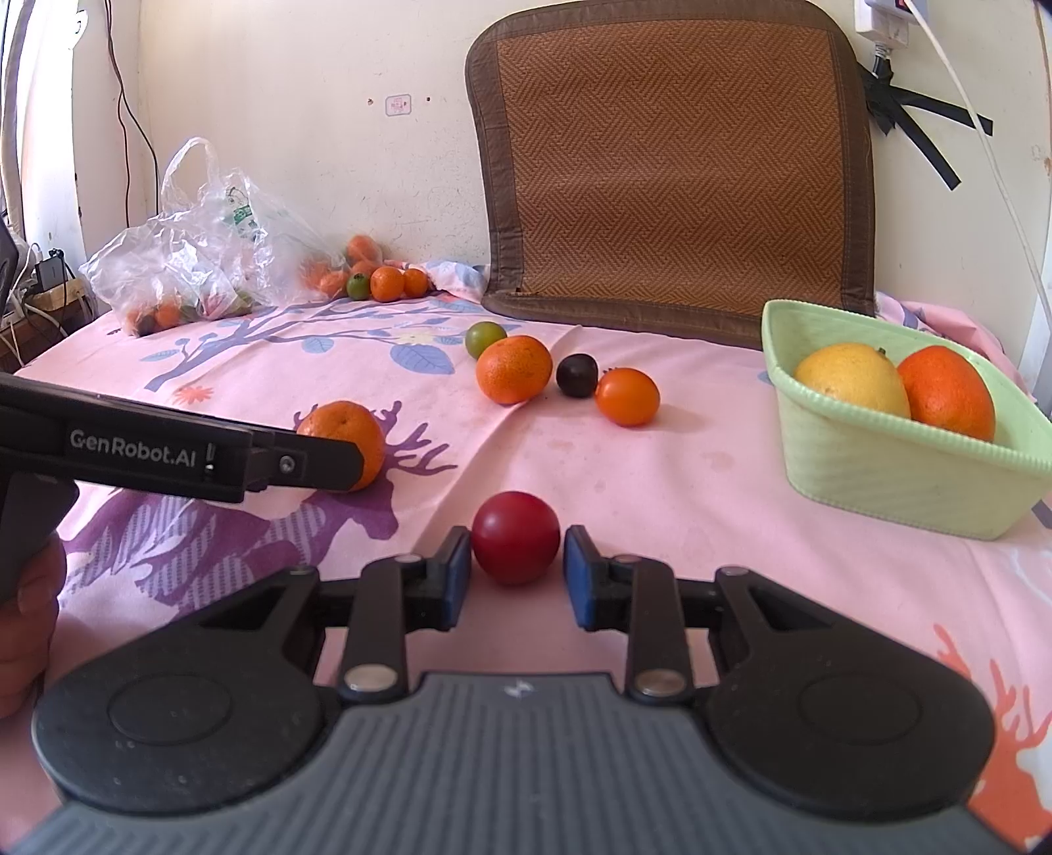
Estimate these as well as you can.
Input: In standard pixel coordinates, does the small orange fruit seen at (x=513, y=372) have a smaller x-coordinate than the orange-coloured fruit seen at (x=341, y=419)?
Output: no
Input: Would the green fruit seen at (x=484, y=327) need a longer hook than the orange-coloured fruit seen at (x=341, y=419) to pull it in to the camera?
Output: yes
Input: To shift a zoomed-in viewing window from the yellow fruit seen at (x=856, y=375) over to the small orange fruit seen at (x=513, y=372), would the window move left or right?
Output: left
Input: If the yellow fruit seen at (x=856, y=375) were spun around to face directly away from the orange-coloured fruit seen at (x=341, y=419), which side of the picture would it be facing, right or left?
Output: right
